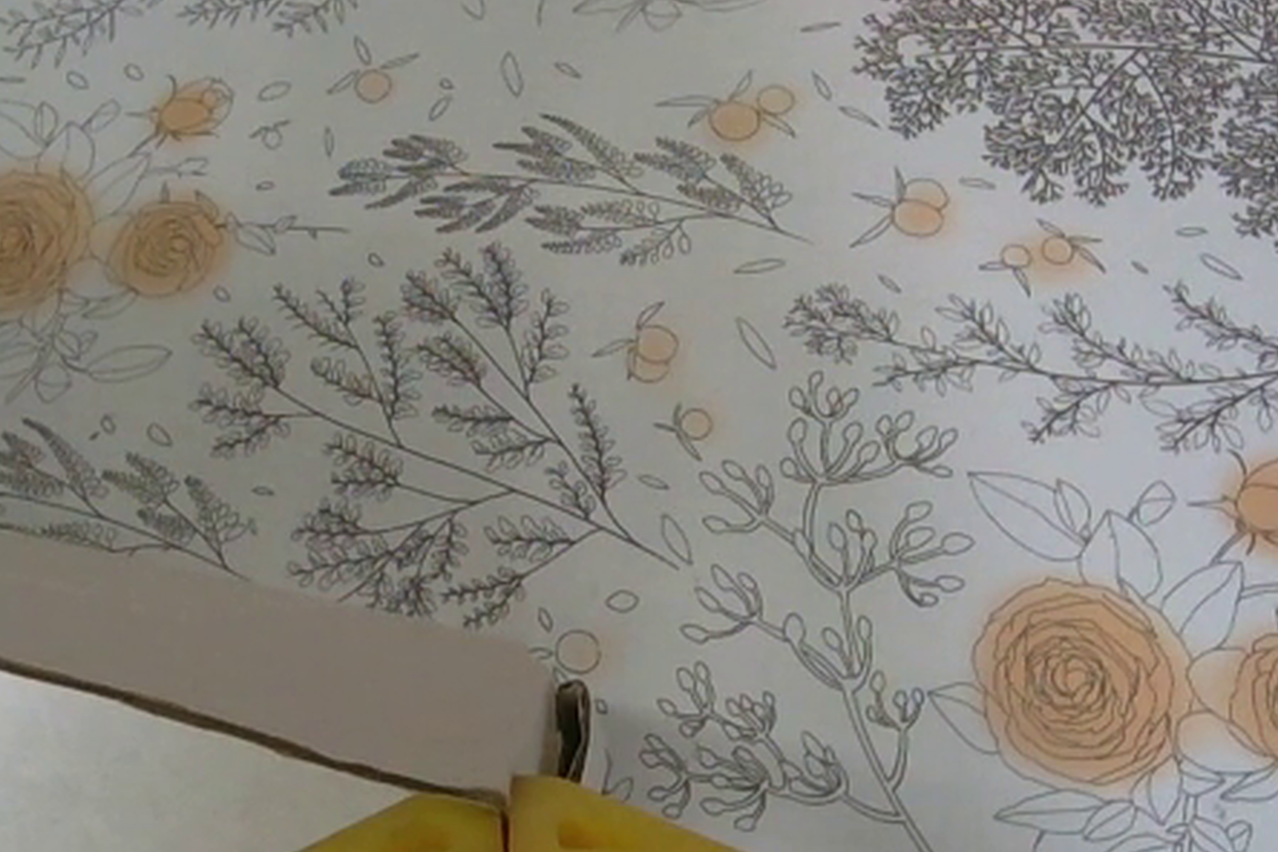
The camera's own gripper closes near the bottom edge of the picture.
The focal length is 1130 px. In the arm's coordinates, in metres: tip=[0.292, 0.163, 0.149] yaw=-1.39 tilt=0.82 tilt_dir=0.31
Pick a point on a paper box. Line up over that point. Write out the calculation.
Paper box: at (113, 729)
Going straight down, the gripper lands at: (593, 848)
Error right in the image ≈ -0.032 m
Error up in the image ≈ 0.010 m
Image right, in the arm's axes = (cos(yaw), sin(yaw)) = (cos(-1.39), sin(-1.39)) = (0.180, -0.984)
Image up, in the arm's axes = (-sin(yaw), cos(yaw)) = (0.984, 0.180)
Move = error right · image right + error up · image up = -0.032 · (0.180, -0.984) + 0.010 · (0.984, 0.180) = (0.004, 0.033) m
New position = tip + move = (0.292, 0.163) + (0.004, 0.033) = (0.296, 0.196) m
Length of the move = √(0.004² + 0.033²) = 0.033 m
Already lined up (within 0.02 m)? 0.033 ≥ 0.02, so no
